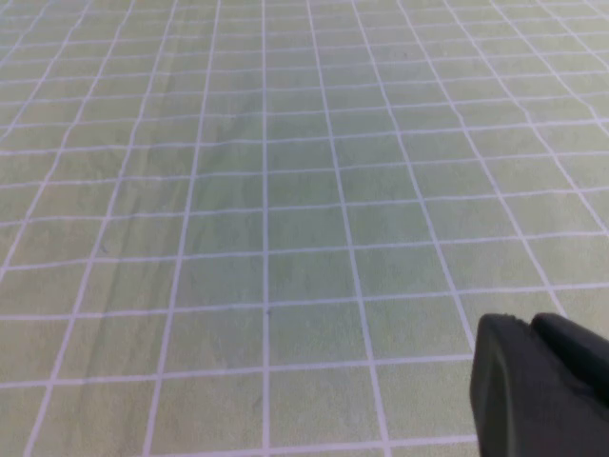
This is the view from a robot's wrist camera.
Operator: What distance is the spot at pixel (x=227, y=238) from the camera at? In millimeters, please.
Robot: 333
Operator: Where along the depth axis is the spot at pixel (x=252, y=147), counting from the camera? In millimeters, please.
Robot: 409
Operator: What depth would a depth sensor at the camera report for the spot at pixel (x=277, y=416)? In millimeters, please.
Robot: 244
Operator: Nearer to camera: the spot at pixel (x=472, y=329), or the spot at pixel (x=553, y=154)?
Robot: spot at pixel (x=472, y=329)
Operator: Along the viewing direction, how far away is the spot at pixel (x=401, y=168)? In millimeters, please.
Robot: 383
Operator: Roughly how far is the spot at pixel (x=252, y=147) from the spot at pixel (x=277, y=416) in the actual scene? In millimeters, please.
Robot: 218
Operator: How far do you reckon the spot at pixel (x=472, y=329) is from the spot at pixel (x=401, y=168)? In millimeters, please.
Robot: 141
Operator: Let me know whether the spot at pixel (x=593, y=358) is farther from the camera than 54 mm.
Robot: yes
